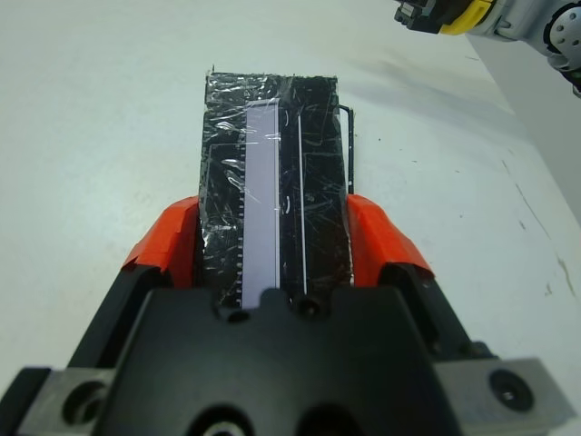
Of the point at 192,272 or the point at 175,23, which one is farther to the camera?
the point at 175,23

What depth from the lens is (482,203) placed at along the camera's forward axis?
0.645ft

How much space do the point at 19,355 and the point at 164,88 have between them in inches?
7.38

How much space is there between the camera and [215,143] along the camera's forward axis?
0.12 meters

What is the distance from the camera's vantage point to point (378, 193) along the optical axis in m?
0.18

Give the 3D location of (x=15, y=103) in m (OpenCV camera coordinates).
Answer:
(-0.164, -0.080, 0.169)

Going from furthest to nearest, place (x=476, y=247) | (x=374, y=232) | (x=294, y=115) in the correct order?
(x=476, y=247), (x=294, y=115), (x=374, y=232)

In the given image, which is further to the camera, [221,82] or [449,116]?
[449,116]

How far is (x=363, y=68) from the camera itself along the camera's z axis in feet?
0.96

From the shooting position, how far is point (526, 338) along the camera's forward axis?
0.456 feet

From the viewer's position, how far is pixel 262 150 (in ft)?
0.39

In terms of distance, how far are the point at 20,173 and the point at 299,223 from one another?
14.8 cm

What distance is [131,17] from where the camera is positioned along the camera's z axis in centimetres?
26.3

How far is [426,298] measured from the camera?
0.07 meters

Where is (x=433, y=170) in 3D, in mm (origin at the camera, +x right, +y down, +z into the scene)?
(123, -44, 209)

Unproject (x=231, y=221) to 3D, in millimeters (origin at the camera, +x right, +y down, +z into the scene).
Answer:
(-17, -3, 108)

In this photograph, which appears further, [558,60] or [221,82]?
[558,60]

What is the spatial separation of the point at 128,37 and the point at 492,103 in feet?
1.26

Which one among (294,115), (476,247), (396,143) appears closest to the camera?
(294,115)

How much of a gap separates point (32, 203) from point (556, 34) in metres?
0.40

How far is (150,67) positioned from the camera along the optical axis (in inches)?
8.59

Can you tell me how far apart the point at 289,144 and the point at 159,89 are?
142mm

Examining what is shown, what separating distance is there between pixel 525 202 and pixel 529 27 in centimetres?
15.9
